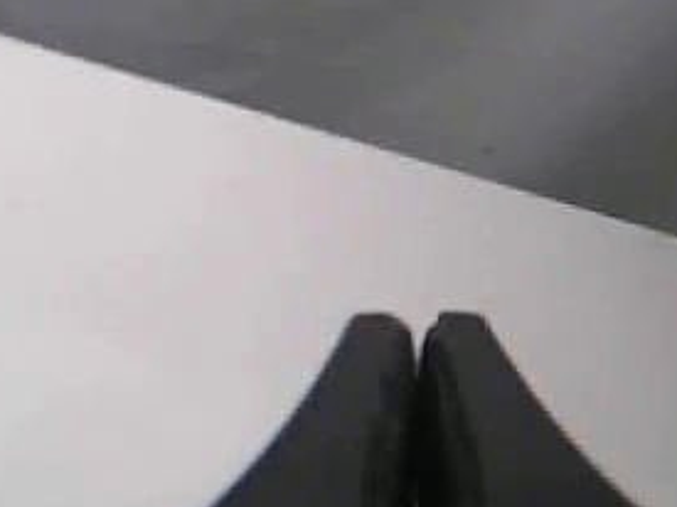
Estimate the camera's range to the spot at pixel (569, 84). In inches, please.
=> around 38.0 inches
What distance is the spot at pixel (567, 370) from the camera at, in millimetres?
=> around 607 millimetres
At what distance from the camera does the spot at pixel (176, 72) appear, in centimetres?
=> around 101.8 centimetres
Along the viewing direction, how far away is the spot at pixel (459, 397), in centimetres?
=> around 9.8 centimetres
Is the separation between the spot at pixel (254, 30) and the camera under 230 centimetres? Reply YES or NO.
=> YES
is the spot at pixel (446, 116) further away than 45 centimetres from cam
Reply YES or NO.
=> YES
